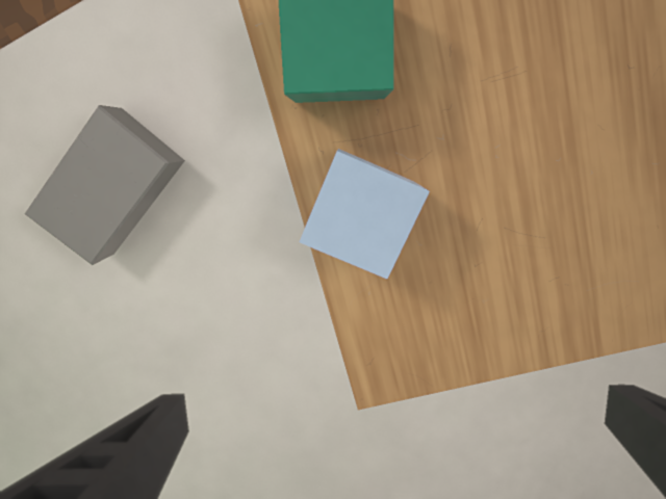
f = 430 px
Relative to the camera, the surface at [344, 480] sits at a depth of 32.0 centimeters.
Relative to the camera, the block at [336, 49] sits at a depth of 19.9 centimeters.
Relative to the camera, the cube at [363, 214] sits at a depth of 21.9 centimeters.
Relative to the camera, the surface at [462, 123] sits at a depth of 25.5 centimeters.
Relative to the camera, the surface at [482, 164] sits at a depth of 26.1 centimeters.
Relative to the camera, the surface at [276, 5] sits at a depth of 24.2 centimeters.
